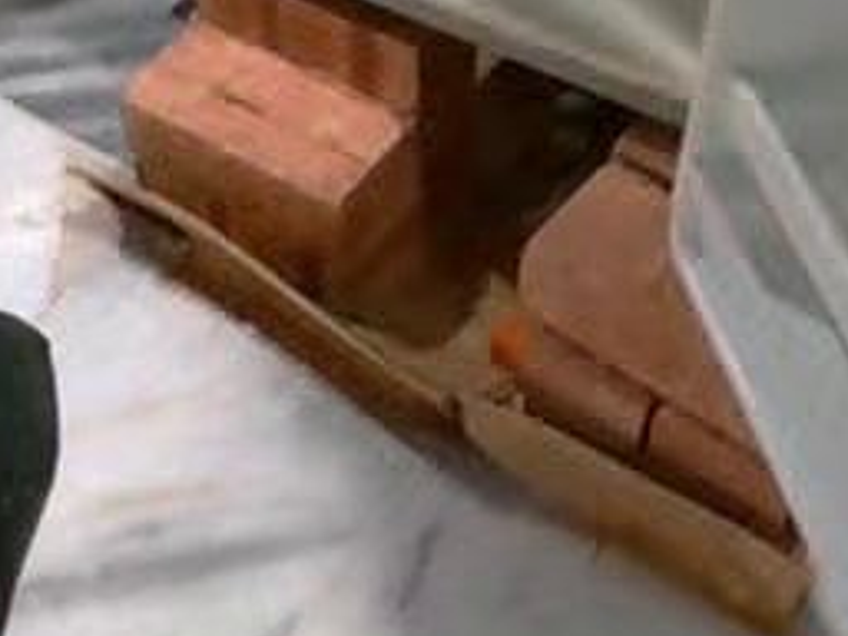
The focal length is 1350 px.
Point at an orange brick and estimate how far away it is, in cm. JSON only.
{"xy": [246, 137], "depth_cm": 92.8}
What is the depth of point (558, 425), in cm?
84.7
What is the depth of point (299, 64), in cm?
96.1
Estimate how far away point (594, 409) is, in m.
0.82
